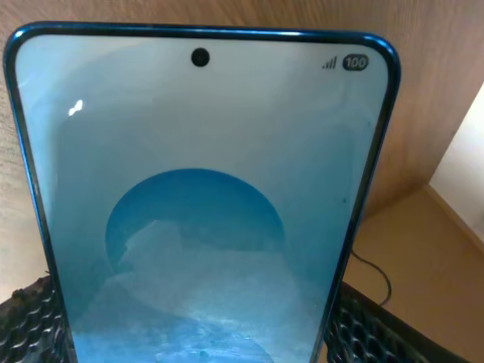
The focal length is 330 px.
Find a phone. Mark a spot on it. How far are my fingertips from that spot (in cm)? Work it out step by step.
Where the fingertips would meet: pixel (198, 298), depth ≈ 9.5 cm
Phone: pixel (202, 130), depth ≈ 6.8 cm
Ahead = object depth − fingertip depth = 6.8 − 9.5 = -2.7 cm
Right of the fingertips ≈ 0.1 cm
Down from the fingertips ≈ -4.5 cm
Straight-line distance = √(ahead² + right² + down²) = √((-2.7)² + 0.1² + (-4.5)²) = 5.2 cm
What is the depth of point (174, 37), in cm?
6.1
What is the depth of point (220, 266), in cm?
8.3
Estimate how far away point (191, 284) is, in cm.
8.6
